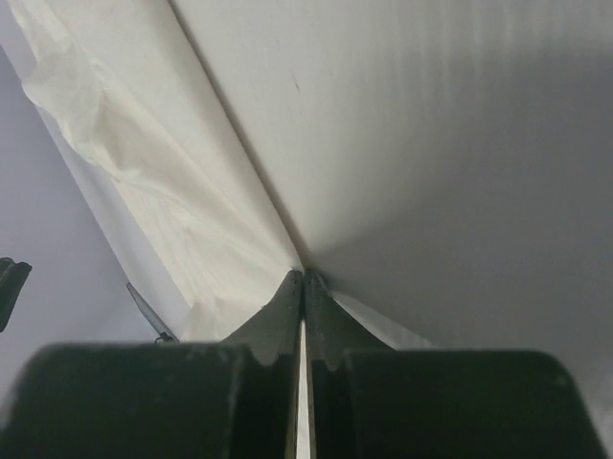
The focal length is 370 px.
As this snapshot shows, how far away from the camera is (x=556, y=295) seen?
0.246ft

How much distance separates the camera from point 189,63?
0.138m

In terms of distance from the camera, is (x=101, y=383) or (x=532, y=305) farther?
(x=532, y=305)

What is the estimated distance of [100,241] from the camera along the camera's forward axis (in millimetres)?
815

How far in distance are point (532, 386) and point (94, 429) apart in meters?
0.036

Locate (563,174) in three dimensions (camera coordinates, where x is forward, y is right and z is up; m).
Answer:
(0.064, 0.044, 0.010)

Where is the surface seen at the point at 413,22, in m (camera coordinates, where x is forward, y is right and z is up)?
(0.070, 0.020, 0.040)

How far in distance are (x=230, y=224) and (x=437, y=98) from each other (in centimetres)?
11.9

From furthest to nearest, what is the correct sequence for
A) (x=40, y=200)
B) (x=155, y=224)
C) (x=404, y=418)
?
(x=40, y=200) > (x=155, y=224) > (x=404, y=418)

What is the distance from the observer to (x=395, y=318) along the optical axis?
0.395 ft

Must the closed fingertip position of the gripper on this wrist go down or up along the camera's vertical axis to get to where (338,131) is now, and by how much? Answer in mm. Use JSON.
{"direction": "up", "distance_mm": 45}

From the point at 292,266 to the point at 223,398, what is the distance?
0.120 metres

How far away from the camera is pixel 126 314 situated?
0.898 metres

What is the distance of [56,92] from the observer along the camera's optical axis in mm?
250

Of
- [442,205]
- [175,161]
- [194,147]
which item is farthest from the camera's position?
[175,161]

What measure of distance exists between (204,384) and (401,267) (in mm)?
83

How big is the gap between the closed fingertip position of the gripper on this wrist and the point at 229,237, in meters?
0.051

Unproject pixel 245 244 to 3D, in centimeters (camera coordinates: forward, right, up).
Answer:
(17.2, -2.8, -0.4)

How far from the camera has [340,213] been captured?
0.116 metres

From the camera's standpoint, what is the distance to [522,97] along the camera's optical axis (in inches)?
2.47

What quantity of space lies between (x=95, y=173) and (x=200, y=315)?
273 millimetres

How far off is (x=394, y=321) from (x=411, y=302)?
0.53 inches

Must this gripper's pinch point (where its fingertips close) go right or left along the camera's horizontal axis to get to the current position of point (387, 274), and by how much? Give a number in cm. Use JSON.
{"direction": "right", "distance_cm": 2.5}

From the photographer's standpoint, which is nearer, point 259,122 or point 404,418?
point 404,418

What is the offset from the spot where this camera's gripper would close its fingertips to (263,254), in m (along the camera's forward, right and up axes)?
(0.015, -0.018, 0.009)

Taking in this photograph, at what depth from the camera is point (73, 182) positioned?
749mm

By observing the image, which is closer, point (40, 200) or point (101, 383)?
point (101, 383)
